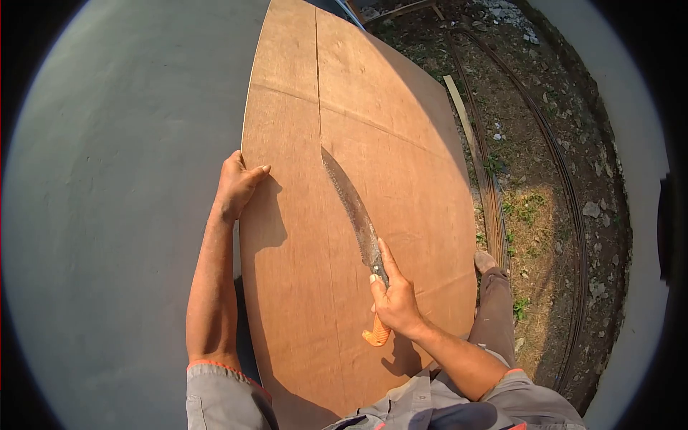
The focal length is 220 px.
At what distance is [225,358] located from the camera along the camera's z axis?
25.7 cm

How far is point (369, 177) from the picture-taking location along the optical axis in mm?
598

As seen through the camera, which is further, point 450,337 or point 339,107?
point 339,107

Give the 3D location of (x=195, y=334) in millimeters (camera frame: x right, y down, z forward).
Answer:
(-203, 152, 241)

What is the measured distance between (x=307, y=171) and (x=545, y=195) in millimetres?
1262

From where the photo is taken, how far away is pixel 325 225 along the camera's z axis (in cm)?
48.2

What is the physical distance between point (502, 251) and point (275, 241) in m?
1.198

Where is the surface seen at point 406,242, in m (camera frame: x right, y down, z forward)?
(0.211, 0.045, 0.664)

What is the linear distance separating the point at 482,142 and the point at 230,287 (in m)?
1.391

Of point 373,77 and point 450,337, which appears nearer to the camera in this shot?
point 450,337

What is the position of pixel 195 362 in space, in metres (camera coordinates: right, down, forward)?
(-0.200, 0.187, 0.219)

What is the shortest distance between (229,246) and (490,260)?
1229 millimetres

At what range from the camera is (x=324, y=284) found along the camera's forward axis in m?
0.459

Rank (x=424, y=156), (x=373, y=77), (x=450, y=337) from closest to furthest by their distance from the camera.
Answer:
(x=450, y=337)
(x=373, y=77)
(x=424, y=156)

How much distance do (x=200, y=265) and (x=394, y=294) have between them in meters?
0.306

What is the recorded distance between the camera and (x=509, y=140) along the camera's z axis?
3.075 feet

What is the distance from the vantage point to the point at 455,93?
3.537 feet

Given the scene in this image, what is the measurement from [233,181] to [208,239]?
0.100 meters

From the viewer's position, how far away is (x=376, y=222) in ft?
1.927

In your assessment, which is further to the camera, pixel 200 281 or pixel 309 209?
pixel 309 209

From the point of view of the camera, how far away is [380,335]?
372 millimetres

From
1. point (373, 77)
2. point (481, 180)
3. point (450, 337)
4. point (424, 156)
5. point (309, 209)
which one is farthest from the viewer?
point (481, 180)

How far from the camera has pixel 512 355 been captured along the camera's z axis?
1.277ft
